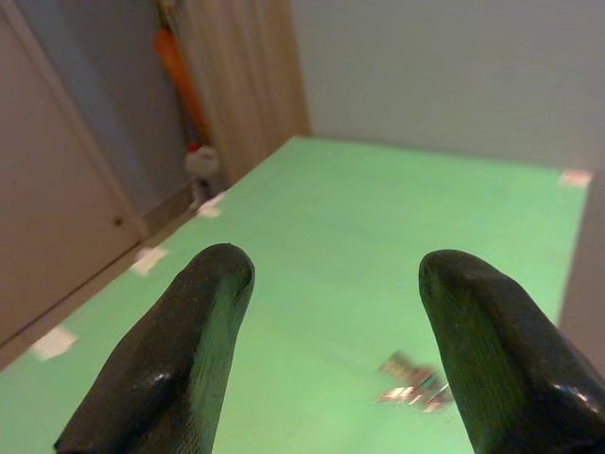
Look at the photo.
How far away from the viewer does the spot at (279, 46) sit (centimetres)? Digits only.

73.8

How far away does the spot at (567, 270) sit from the point where this was shot (centimetres)? Digits only.

36.4

Give the 3D distance separating the keys at (415, 386) and the spot at (357, 406). Measure in centimetres. Digits only.

4.8

